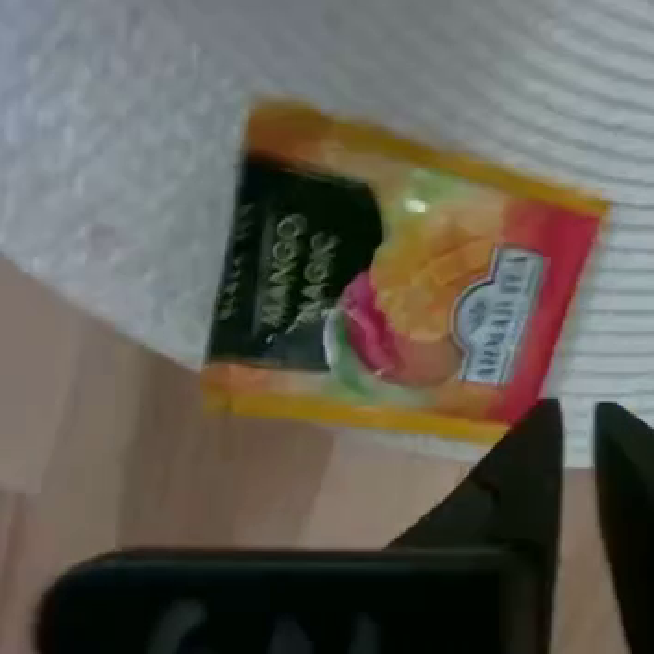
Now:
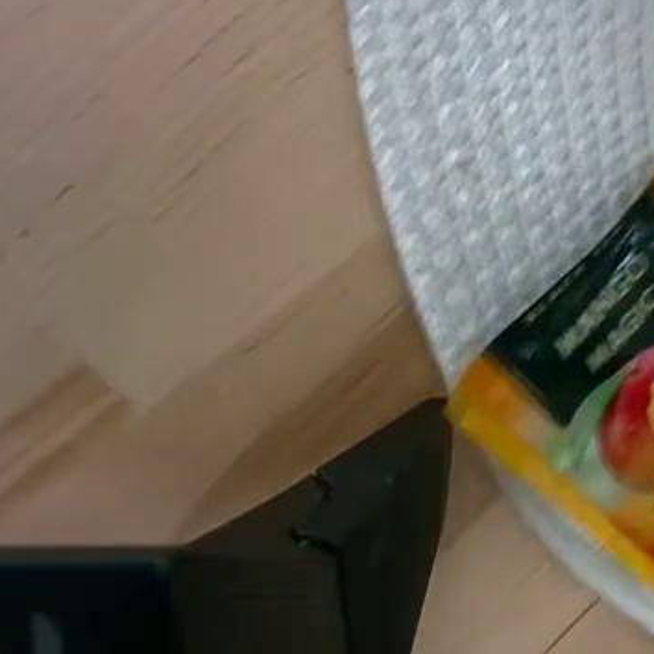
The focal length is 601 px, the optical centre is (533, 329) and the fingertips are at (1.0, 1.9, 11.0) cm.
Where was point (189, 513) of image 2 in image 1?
[114, 544]
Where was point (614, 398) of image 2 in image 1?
[349, 332]
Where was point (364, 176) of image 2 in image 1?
[36, 285]
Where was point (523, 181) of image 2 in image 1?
[158, 211]
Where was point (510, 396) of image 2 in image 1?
[263, 372]
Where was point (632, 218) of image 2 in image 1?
[257, 191]
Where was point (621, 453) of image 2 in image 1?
[393, 366]
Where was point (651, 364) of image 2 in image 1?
[362, 292]
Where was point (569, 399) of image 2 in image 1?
[312, 352]
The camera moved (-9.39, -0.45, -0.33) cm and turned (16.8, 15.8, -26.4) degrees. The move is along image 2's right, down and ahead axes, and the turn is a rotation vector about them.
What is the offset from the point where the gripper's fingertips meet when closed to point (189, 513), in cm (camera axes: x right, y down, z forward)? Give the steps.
Match in image 1: (114, 544)
Lens distortion: small
Corrected for the turn = (114, 544) rotated by (-16.8, -15.8, 26.4) degrees = (-428, 501)
Parallax in x = -428 − 189 = -617 px
Pixels from centre = -428 − 533 = -961 px
Depth = (focal length × move right − pixels from centre × move ahead) ÷ parallax = (601 × (-9.39) − (-961) × (-0.33)) ÷ (-617) = (-5643.39 − 317.13) ÷ (-617) = -5960.52 ÷ (-617) = 9.7 cm
Right of the camera = (x − centre x) × depth ÷ focal length = (189 − 533) × 9.7 ÷ 601 = -5.6 cm
Down from the camera = (y − centre y) × depth ÷ focal length = (513 − 329) × 9.7 ÷ 601 = 3.0 cm
From the fingertips = (right, down, depth) − fingertips = (-5.6, 3.0, 9.7) − (1.0, 1.9, 11.0) = (-6.6, 1.1, -1.3) cm
Between the fingers? no
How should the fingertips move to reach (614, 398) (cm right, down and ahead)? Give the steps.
Match in image 1: (349, 332)
Lens distortion: small
Corrected for the turn = (349, 332) rotated by (-16.8, -15.8, 26.4) degrees = (121, 380)
Parallax in x = 121 − 614 = -493 px
Pixels from centre = 121 − 533 = -412 px
Depth = (focal length × move right − pixels from centre × move ahead) ÷ parallax = (601 × (-9.39) − (-412) × (-0.33)) ÷ (-493) = (-5643.39 − 135.96) ÷ (-493) = -5779.35 ÷ (-493) = 11.7 cm
Right of the camera = (x − centre x) × depth ÷ focal length = (614 − 533) × 11.7 ÷ 601 = 1.6 cm
Down from the camera = (y − centre y) × depth ÷ focal length = (398 − 329) × 11.7 ÷ 601 = 1.3 cm
From the fingertips = (right, down, depth) − fingertips = (1.6, 1.3, 11.7) − (1.0, 1.9, 11.0) = (0.6, -0.6, 0.7) cm
Between the fingers? maybe
